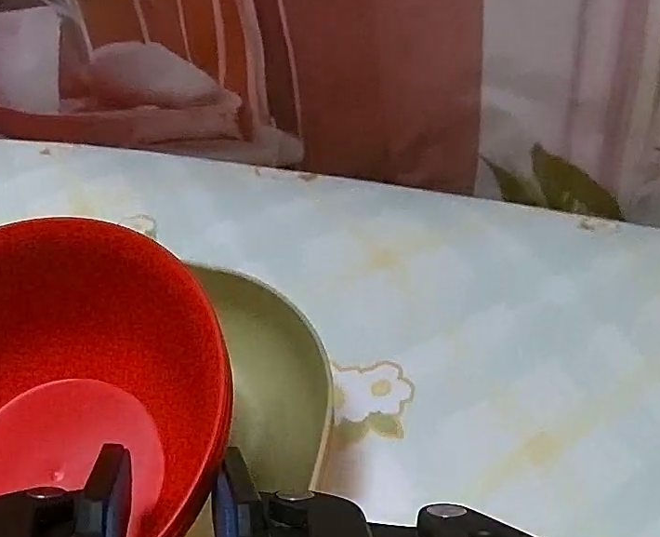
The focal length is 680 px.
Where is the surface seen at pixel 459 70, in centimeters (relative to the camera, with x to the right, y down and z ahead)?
(7.1, -10.3, 35.4)

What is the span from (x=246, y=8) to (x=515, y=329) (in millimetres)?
223

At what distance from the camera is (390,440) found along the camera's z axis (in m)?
0.234

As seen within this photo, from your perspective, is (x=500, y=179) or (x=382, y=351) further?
(x=500, y=179)

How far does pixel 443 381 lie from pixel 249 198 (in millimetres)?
138

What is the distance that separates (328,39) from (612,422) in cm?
24.1

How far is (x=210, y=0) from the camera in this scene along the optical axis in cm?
36.5

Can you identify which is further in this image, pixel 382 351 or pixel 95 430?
pixel 382 351

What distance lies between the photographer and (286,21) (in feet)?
1.193

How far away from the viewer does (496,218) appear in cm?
31.7

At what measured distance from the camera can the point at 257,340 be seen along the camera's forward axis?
22.2 cm

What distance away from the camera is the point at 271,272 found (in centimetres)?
29.6

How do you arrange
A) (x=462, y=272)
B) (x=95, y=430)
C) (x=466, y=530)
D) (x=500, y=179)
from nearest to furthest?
(x=466, y=530)
(x=95, y=430)
(x=462, y=272)
(x=500, y=179)

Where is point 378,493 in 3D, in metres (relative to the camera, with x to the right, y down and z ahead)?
(0.018, 0.072, 0.219)

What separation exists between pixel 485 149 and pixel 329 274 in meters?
0.144

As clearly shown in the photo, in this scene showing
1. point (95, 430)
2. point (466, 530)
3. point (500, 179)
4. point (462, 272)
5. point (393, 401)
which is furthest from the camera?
point (500, 179)

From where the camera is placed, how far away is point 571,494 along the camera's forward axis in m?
0.215

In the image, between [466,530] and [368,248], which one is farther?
[368,248]

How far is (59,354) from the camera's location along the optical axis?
0.185 meters

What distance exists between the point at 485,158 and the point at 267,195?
13.3 centimetres

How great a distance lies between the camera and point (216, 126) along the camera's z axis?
43.4 centimetres

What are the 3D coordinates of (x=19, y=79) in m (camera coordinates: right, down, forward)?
(-0.213, -0.137, 0.446)

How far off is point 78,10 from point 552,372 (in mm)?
337
